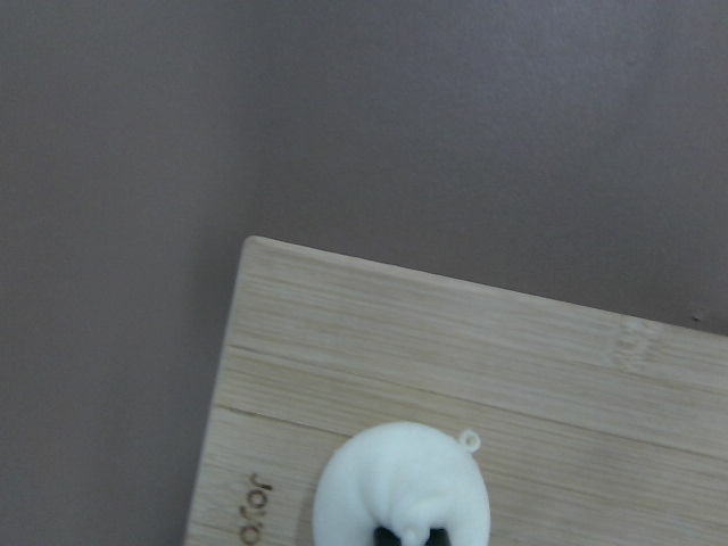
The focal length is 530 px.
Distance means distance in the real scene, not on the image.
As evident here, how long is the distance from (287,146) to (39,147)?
0.336 ft

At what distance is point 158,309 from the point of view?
0.212 meters

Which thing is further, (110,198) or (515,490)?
(110,198)

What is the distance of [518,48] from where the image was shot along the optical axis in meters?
0.204

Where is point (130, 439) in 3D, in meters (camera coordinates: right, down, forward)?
(-0.096, 0.068, 0.214)

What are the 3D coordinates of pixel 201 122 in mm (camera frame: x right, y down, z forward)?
(-66, -60, 211)

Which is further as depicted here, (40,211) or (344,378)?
(40,211)

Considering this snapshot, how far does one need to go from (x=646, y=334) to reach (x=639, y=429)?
0.111ft

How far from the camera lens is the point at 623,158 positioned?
0.666 ft

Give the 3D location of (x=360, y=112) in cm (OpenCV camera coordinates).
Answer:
(-0.2, -6.3, 20.8)

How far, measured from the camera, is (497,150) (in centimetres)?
20.5

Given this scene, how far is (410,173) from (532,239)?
0.054 meters

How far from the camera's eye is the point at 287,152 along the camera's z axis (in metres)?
0.209

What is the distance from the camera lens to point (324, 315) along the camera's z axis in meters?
0.194

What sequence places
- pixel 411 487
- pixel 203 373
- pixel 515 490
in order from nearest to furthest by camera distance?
pixel 411 487 < pixel 515 490 < pixel 203 373

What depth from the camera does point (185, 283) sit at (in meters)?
0.212

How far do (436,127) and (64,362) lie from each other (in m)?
0.178

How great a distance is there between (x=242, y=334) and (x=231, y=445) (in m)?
0.042

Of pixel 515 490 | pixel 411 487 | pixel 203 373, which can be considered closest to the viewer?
pixel 411 487

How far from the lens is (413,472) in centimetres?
17.0

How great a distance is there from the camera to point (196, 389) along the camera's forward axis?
21.1cm

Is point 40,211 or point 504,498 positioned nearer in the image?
point 504,498

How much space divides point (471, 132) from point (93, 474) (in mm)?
206
